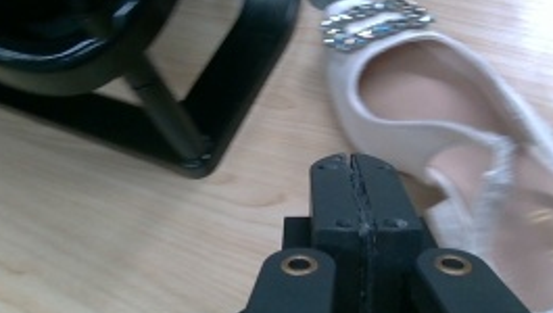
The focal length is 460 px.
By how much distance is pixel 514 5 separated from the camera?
0.283 meters

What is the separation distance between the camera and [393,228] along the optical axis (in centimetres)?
7.8

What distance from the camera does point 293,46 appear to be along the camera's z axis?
30.5 centimetres

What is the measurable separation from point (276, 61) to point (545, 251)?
0.624ft

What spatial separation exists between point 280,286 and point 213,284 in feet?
0.571

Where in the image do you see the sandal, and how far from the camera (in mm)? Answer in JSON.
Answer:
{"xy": [455, 128], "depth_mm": 200}

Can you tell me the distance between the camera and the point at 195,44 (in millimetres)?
326

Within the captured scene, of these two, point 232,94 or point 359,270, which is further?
point 232,94

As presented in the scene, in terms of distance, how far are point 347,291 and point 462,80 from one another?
0.183 m

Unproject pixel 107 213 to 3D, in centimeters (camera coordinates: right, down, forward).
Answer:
(-9.7, 3.3, 27.0)

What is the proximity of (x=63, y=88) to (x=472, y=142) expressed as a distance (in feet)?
0.584

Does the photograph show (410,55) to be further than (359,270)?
Yes

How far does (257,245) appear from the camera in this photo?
0.781ft

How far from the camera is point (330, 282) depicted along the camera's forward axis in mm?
68

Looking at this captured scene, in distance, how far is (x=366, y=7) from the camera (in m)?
0.257

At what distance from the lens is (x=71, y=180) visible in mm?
288

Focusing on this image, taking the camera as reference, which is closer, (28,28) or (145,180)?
(28,28)

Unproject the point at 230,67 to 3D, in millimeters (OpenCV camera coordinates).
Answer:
(-28, -56, 290)
